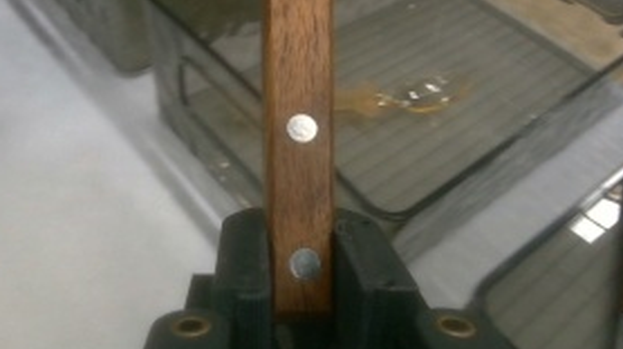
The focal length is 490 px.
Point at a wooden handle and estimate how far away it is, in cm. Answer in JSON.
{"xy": [308, 186], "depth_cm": 8.5}
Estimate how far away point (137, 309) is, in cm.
20.6
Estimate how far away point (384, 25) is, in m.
0.324
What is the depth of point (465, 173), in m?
0.159
